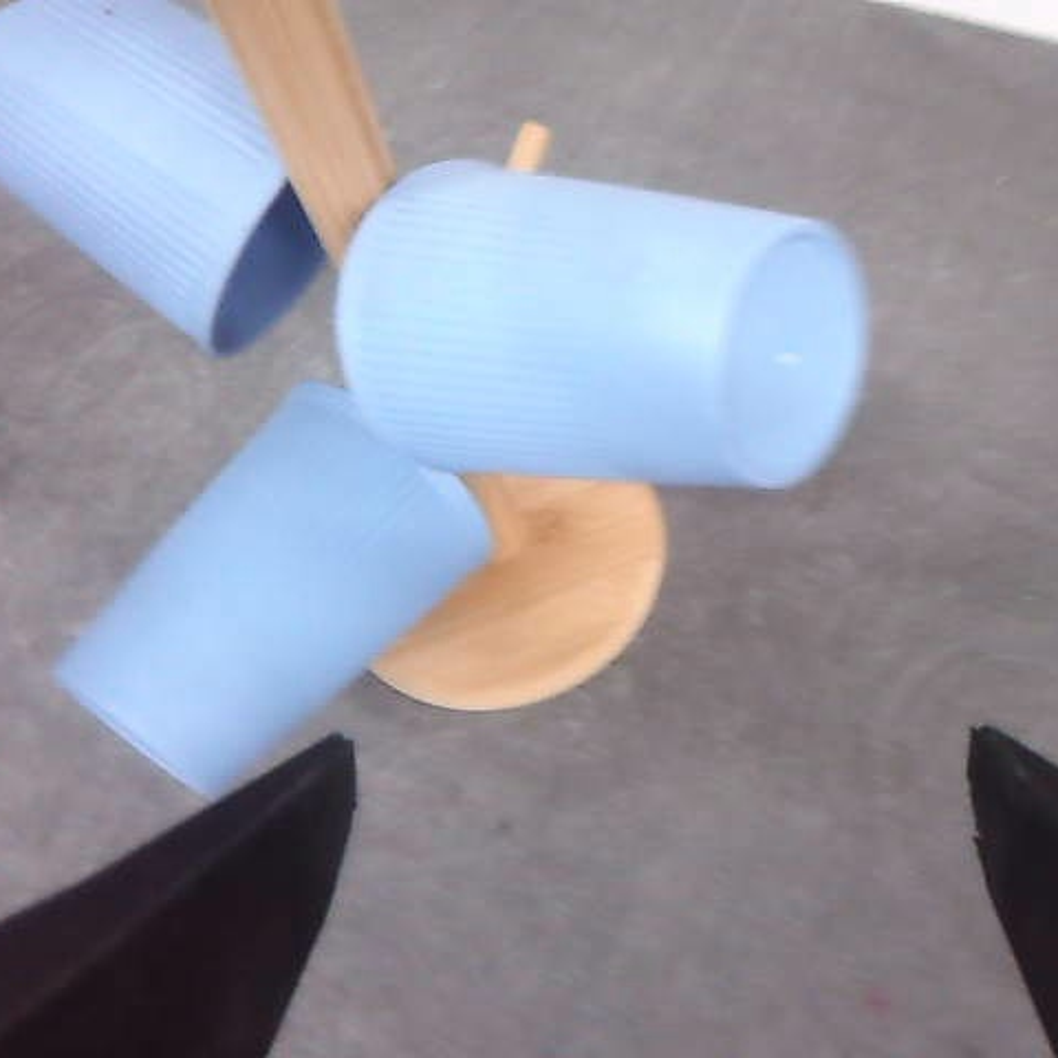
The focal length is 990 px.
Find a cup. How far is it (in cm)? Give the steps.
Location: (322, 541)
Edges: (184, 516), (359, 670)
Span in the image = sqrt((359 - 184)**2 + (670 - 516)**2) = 233 px
Real span ~ 6.6 cm
Depth = focal length * real span / span in the image = 990 * 6.6 / 233 = 28.0 cm
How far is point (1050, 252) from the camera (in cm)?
52.0
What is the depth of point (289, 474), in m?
0.277
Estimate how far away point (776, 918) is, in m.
0.383
